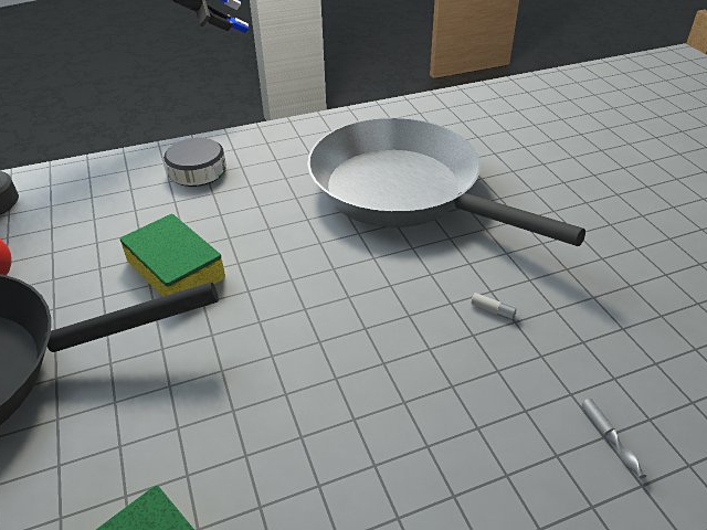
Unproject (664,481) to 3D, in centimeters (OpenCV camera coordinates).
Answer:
(27.8, 19.4, 54.9)

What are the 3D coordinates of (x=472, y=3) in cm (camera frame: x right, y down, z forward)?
(48.3, -105.9, 251.6)

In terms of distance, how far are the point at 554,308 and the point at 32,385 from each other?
0.56 m

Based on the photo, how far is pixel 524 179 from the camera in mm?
907

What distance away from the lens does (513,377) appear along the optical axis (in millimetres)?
639

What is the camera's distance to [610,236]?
80.6cm

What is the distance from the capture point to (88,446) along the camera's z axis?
23.24 inches

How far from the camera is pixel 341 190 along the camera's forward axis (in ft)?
2.91

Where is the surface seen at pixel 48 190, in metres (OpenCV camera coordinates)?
(-0.434, -0.106, 0.904)

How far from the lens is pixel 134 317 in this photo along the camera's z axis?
63.6 centimetres

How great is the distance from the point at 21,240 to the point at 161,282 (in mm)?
247

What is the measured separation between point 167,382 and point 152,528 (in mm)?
176

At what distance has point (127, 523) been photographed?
0.50m

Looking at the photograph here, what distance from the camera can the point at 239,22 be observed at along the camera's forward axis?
1.03m

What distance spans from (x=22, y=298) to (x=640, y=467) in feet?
2.13

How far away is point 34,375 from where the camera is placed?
620mm
